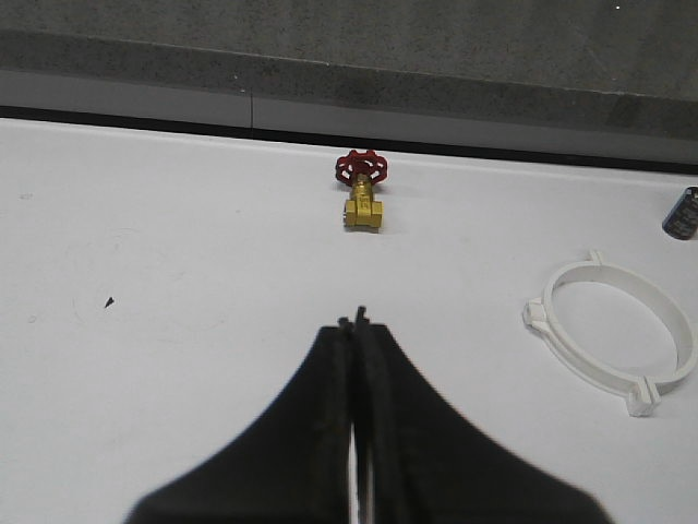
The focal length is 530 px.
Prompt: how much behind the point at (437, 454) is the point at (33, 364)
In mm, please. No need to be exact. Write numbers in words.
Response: Two hundred ninety-five millimetres

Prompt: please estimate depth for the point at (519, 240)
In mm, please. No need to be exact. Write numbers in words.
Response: Five hundred twelve millimetres

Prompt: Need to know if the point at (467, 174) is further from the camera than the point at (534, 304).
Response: Yep

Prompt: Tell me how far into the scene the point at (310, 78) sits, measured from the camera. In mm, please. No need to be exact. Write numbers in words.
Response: Five hundred thirty-five millimetres

